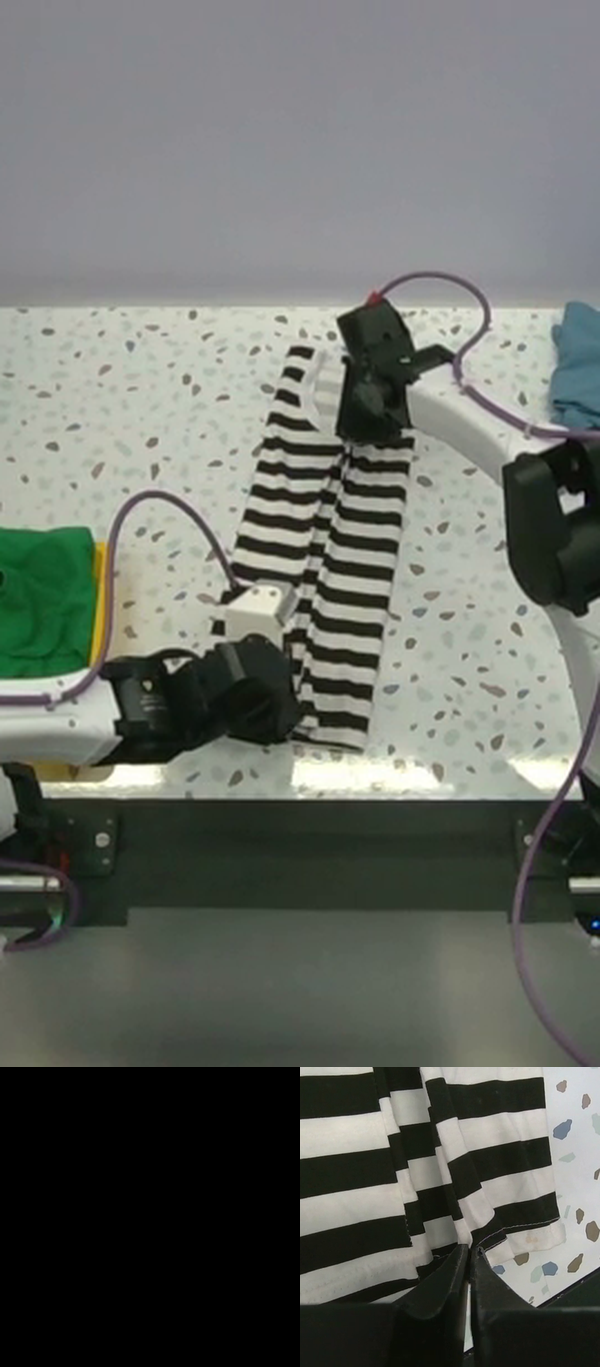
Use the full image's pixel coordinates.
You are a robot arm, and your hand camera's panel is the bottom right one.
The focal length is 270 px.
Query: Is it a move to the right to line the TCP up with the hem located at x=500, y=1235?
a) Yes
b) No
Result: a
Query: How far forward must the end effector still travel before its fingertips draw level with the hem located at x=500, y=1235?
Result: 15 millimeters
